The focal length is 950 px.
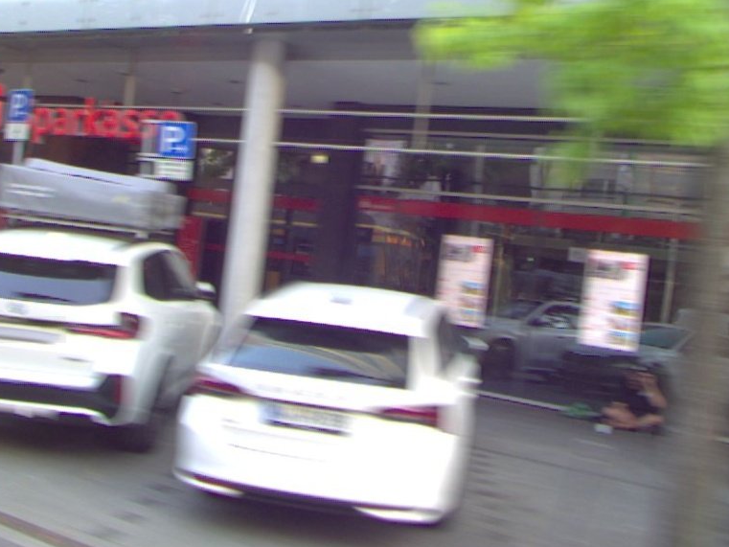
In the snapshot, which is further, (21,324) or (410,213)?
(410,213)

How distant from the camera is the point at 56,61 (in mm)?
14125

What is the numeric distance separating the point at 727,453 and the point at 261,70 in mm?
7942

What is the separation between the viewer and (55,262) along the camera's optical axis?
6761 mm

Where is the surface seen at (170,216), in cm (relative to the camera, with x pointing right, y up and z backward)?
(-175, 50, -849)

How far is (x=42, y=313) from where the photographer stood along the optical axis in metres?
6.62

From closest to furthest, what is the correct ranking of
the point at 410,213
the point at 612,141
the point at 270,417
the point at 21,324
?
the point at 612,141 → the point at 270,417 → the point at 21,324 → the point at 410,213

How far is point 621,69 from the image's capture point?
16.1ft

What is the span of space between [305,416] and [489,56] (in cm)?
222

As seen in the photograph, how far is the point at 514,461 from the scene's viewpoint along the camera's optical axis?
28.8 ft

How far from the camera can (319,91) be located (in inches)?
532

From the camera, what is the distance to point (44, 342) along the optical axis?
6.60m

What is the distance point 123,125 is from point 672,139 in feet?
31.3

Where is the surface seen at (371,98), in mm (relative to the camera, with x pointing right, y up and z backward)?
(83, 2402, -13494)

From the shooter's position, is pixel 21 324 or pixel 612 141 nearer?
pixel 612 141

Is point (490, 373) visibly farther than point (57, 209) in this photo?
Yes

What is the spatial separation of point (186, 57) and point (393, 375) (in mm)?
8397

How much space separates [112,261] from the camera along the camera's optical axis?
696 cm

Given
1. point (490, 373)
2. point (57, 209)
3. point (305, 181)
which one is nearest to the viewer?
point (57, 209)

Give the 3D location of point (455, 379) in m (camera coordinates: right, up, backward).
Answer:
(0.61, -0.69, -6.39)

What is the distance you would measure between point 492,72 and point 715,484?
2.27 metres

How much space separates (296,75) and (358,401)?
7862 mm

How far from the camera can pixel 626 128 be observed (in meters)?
5.02
